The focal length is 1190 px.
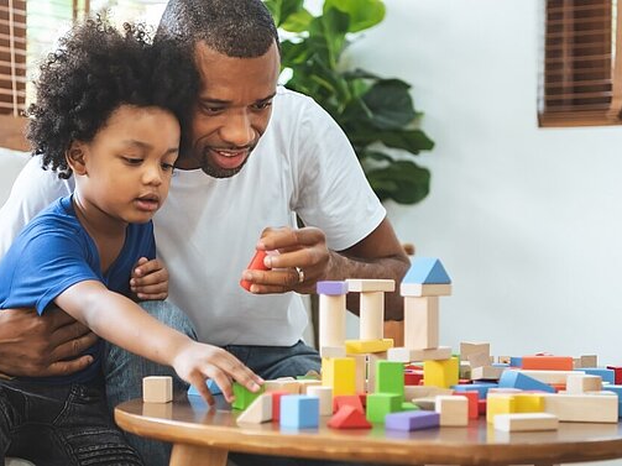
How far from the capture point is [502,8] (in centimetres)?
324

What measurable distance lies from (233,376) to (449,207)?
7.22ft

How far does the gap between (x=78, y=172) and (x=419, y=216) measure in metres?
1.81

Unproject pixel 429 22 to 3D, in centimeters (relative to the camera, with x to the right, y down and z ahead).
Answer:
(33, -59, 336)

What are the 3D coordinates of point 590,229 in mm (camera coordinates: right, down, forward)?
(723, -10, 3106)

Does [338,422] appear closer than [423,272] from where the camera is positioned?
Yes

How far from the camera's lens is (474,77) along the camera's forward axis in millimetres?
3285

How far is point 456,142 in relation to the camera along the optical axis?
10.8ft

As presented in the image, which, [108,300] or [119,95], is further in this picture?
[119,95]

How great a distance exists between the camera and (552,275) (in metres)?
3.16

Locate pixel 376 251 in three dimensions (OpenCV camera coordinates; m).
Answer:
(0.11, 0.03, 2.03)

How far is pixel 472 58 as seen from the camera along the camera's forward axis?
10.8 feet

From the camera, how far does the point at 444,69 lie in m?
3.34

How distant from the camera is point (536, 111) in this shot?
10.5 ft

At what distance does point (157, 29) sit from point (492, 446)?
3.36ft

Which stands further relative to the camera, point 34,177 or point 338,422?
point 34,177

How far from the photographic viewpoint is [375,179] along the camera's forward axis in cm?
334

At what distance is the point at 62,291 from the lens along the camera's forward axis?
1431mm

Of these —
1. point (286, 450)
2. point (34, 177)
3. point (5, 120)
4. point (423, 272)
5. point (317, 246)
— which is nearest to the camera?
point (286, 450)

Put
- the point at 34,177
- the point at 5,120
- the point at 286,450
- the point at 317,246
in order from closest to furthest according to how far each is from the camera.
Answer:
the point at 286,450
the point at 317,246
the point at 34,177
the point at 5,120

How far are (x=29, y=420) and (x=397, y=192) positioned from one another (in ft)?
6.26

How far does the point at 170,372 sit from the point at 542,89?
6.53 feet

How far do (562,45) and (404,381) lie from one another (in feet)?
6.92
